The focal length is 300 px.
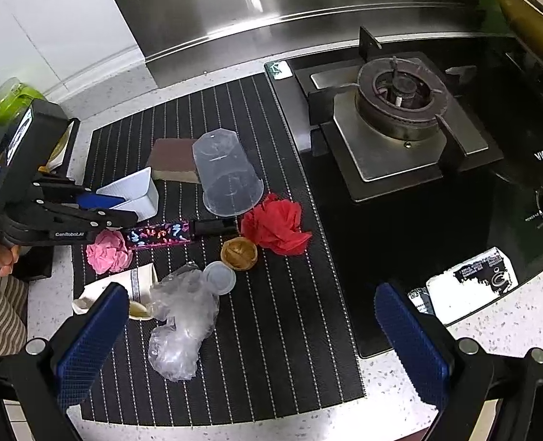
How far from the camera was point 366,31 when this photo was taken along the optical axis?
0.329 metres

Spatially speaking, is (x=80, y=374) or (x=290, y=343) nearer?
(x=80, y=374)

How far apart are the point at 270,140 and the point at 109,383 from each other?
1.107 ft

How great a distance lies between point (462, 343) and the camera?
6.8 cm

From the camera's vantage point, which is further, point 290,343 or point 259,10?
point 259,10

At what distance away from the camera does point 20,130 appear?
156mm

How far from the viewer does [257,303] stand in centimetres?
27.0

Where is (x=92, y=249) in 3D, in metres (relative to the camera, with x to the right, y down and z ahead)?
(-0.192, 0.034, 0.277)

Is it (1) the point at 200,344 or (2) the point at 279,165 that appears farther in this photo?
(2) the point at 279,165

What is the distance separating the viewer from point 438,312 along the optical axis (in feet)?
0.764

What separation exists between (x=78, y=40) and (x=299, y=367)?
516 millimetres

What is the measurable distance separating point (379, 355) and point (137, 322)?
24.1cm

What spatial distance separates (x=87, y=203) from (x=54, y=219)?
7.5 centimetres

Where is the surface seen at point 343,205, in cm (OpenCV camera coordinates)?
(7.3, -1.5, 29.5)

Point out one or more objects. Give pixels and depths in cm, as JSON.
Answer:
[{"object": "striped mat", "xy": [274, 346], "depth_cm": 25.1}]

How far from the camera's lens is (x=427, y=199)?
281 millimetres

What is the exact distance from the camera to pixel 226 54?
0.408m

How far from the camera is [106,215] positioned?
0.251m
